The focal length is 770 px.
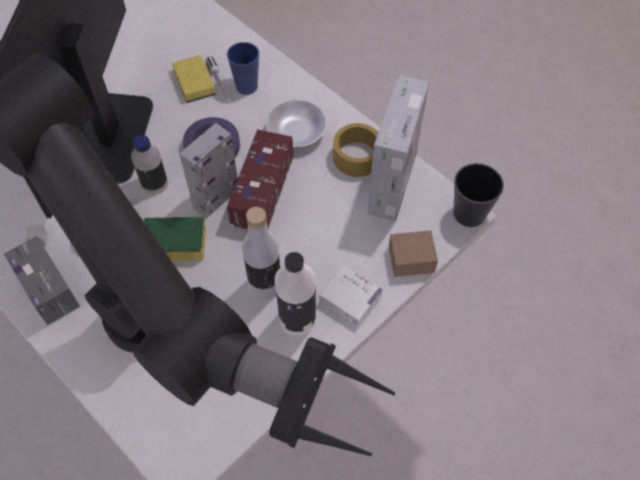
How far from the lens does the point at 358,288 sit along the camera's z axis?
4.406 ft

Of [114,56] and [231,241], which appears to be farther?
[114,56]

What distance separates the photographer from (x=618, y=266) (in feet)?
7.475

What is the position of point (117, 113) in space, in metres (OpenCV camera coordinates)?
(-0.415, -0.260, 1.571)

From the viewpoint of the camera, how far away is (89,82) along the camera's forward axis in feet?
4.506

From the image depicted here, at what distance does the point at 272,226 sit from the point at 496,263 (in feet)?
3.437

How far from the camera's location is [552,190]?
2.420 m

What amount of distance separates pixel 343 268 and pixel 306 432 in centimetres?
49.1

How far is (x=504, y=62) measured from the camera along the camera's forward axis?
270.2 centimetres

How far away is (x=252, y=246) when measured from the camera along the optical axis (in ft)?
4.026

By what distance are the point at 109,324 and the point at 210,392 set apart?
0.203m

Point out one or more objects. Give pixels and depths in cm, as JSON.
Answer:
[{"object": "box", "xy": [210, 169], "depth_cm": 135.6}]

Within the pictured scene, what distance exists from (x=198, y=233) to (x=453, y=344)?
3.325ft

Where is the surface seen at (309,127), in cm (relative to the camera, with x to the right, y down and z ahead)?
(-2.1, -22.9, 155.9)

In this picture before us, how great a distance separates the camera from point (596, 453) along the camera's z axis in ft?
6.536

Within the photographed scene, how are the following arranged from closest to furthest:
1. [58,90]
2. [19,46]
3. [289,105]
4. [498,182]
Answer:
[58,90]
[19,46]
[498,182]
[289,105]

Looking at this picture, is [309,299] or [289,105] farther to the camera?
[289,105]

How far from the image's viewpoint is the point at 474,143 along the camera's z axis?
8.255 feet
